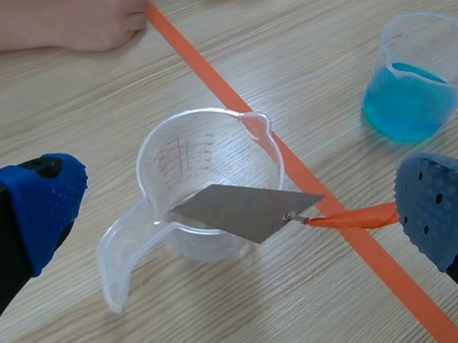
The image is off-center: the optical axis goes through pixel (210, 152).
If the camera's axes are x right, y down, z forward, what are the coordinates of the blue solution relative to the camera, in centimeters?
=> (16.5, -3.8, 32.6)
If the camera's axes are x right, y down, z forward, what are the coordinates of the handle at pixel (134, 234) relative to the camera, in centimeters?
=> (-4.4, 4.7, 22.9)
